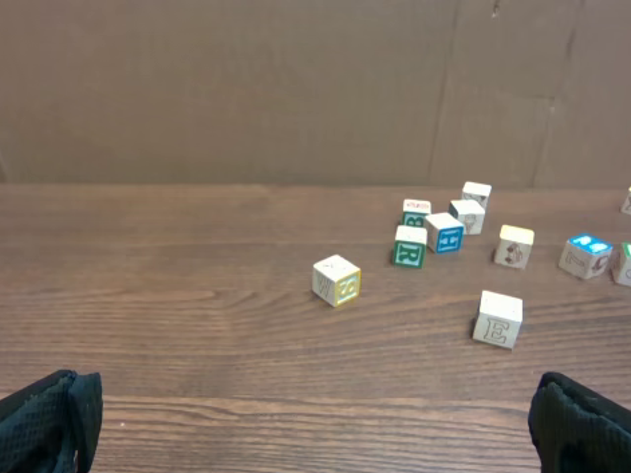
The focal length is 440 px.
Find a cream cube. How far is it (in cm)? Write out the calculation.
Location: (516, 236)
Edge pixels: (509, 266), (519, 228)
Size in pixels = sqrt((519 - 509)^2 + (266 - 228)^2) = 39 px
Actual size: about 3.9 cm
Depth = focal length * actual size / size in pixels = 440 * 3.9 / 39 = 44.0 cm
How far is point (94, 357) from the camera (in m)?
0.333
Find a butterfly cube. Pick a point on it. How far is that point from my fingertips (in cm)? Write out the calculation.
Where the fingertips would meet: pixel (294, 396), depth: about 9.5 cm
Butterfly cube: pixel (584, 260), depth: about 41.3 cm
Ahead = object depth - fingertip depth = 41.3 - 9.5 = 31.8 cm
Right of the fingertips: about 27.4 cm
Down from the fingertips: about -1.6 cm
Distance = sqrt(ahead^2 + right^2 + down^2) = sqrt(31.8^2 + 27.4^2 + (-1.6)^2) = 42.0 cm
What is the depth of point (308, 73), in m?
0.568
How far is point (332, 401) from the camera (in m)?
0.298
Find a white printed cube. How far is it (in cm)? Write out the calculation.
Location: (501, 308)
Edge pixels: (493, 343), (505, 295)
Size in pixels = sqrt((505 - 493)^2 + (343 - 295)^2) = 49 px
Actual size: about 3.9 cm
Depth = focal length * actual size / size in pixels = 440 * 3.9 / 49 = 35.0 cm
